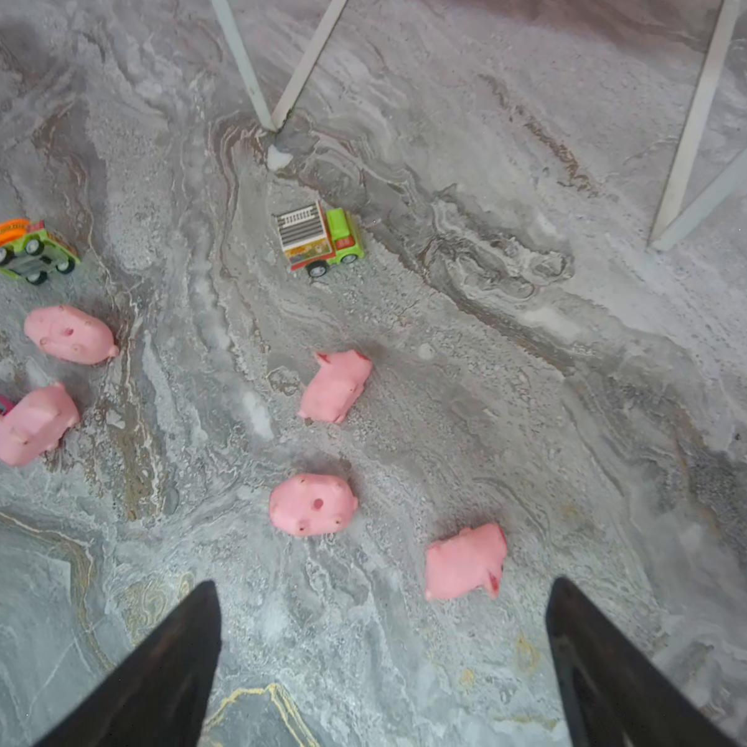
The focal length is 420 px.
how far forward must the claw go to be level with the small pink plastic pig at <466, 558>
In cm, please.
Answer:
8.9 centimetres
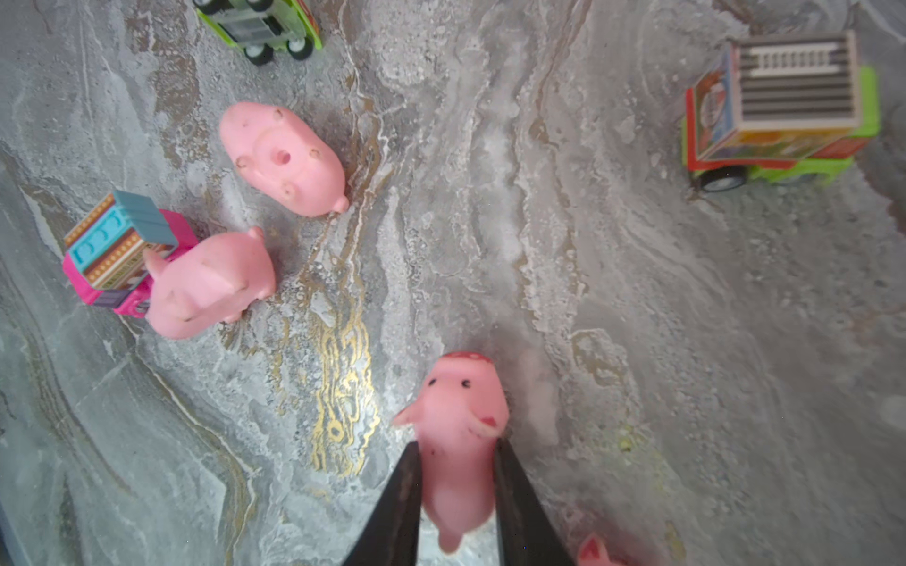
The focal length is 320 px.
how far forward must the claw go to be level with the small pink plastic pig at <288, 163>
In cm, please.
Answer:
6.2 centimetres
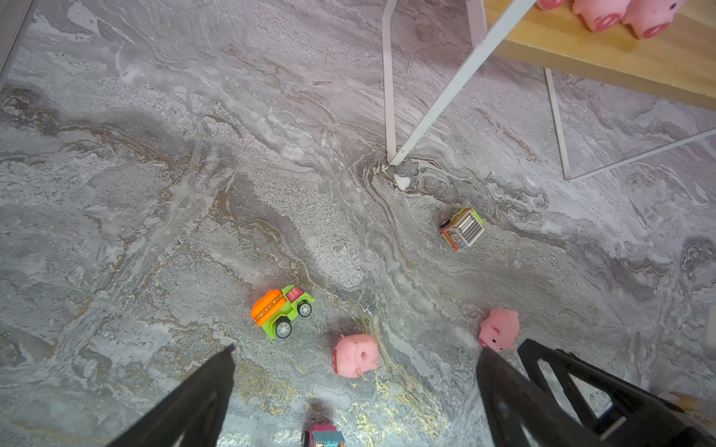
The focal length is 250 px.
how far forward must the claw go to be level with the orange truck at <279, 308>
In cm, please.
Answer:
9.8 centimetres
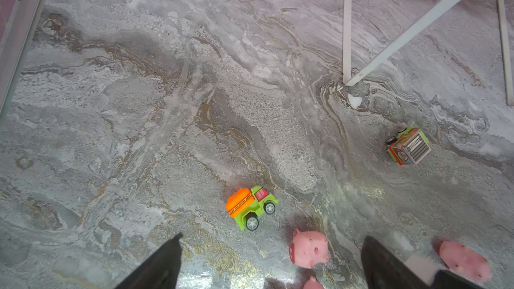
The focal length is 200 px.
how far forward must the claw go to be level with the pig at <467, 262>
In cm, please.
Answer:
8.1 centimetres
